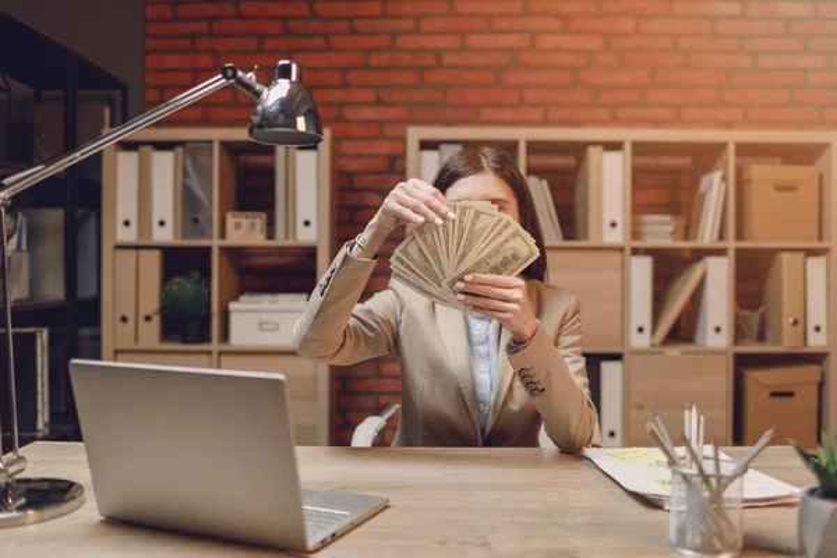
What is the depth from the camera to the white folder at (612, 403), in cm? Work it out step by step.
Edge pixels: (611, 360), (611, 447)
True span across the line of sight ~ 32.1 cm
Span in the image = 447 - 360 = 87 px
Focal length ~ 700 px
Distance = focal length * true span / span in the image = 700 * 32.1 / 87 = 258.3 cm
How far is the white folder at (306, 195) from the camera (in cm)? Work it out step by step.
Edge pixels: (306, 150), (305, 241)
True span across the line of sight ~ 34.0 cm
Span in the image = sqrt((306 - 305)**2 + (241 - 150)**2) = 91 px
Distance = focal length * true span / span in the image = 700 * 34.0 / 91 = 261.5 cm
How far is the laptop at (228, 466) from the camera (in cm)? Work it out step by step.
Edge pixels: (91, 476), (388, 500)
True span across the line of sight ~ 36.0 cm
Span in the image = sqrt((388 - 91)**2 + (500 - 476)**2) = 298 px
Distance = focal length * true span / span in the image = 700 * 36.0 / 298 = 84.6 cm
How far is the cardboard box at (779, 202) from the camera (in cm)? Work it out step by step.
Edge pixels: (739, 202), (820, 202)
True span across the line of sight ~ 30.0 cm
Span in the image = 820 - 739 = 81 px
Distance = focal length * true span / span in the image = 700 * 30.0 / 81 = 259.3 cm
